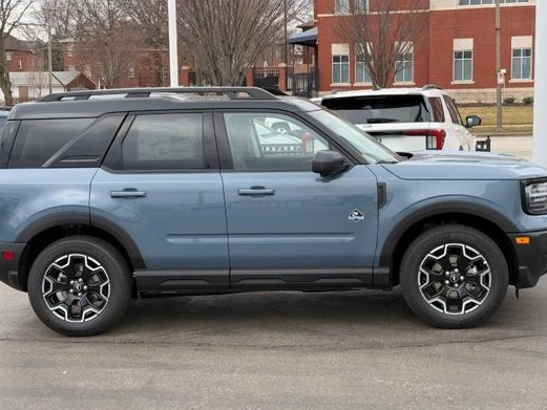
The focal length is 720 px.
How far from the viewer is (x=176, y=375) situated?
468cm

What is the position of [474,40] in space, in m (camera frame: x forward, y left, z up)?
(45.60, -12.75, 10.48)

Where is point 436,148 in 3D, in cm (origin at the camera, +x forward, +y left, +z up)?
(901, -204, 71)

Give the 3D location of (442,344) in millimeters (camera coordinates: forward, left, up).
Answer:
(5064, -1186, -980)

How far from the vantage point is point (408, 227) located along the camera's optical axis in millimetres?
5186

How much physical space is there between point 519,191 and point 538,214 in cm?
26

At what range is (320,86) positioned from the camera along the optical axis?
4837cm

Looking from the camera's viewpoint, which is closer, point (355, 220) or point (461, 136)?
point (355, 220)

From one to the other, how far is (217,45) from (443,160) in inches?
522

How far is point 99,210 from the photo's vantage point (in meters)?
5.31

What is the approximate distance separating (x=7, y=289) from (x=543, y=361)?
4966 millimetres

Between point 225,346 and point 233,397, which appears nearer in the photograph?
point 233,397

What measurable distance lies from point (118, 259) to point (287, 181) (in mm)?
1382

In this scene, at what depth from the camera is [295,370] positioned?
4.69 meters

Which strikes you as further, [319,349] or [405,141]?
[405,141]

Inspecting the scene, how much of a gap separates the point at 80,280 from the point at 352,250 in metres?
2.04

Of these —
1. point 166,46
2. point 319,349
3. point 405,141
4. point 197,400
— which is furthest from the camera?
point 166,46

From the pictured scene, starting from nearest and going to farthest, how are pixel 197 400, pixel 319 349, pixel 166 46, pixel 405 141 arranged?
pixel 197 400 < pixel 319 349 < pixel 405 141 < pixel 166 46

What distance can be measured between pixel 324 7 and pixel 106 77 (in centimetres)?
1440

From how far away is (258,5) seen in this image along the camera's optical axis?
57.1 feet

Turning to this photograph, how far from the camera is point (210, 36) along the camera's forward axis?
707 inches

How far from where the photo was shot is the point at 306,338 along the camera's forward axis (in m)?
5.33

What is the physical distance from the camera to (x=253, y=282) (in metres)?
5.33
